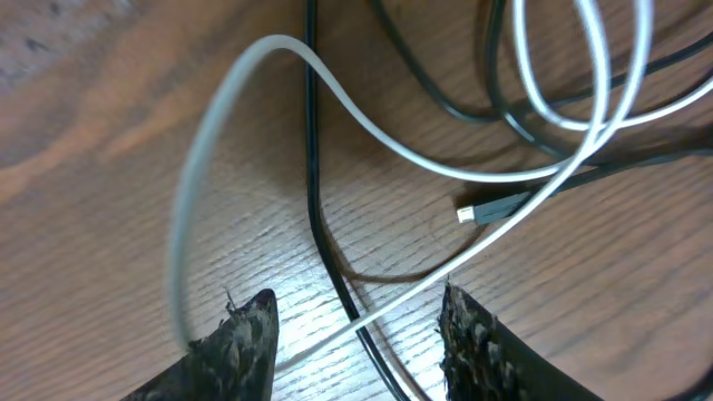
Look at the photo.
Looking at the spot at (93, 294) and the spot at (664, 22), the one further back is the spot at (93, 294).
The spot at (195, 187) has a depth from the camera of 13.9 centimetres.
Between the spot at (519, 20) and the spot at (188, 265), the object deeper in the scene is the spot at (188, 265).
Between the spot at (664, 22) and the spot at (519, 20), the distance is 5.3 centimetres.
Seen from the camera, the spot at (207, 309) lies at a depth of 15.0 centimetres.
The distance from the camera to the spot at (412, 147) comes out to 13.7 centimetres.
